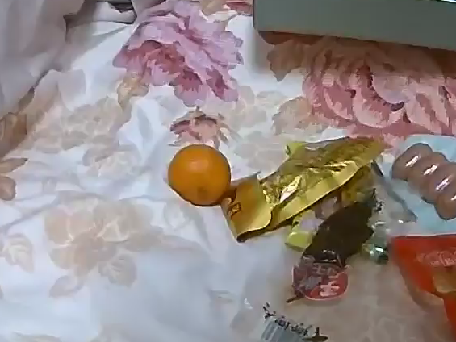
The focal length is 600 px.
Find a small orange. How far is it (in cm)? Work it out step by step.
Location: (198, 171)
Endpoints: (172, 160), (228, 188)
Size in pixels = √((228 − 172)² + (188 − 160)²) = 63 px
Real size ≈ 3.6 cm
Distance = focal length × real size / size in pixels = 600 × 3.6 / 63 = 34.3 cm
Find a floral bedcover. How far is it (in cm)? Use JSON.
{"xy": [50, 239], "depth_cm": 30.6}
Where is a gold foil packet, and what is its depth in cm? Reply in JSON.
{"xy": [261, 203], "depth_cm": 33.3}
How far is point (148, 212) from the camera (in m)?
0.332
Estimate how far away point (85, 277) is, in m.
0.288
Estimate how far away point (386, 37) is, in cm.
39.0
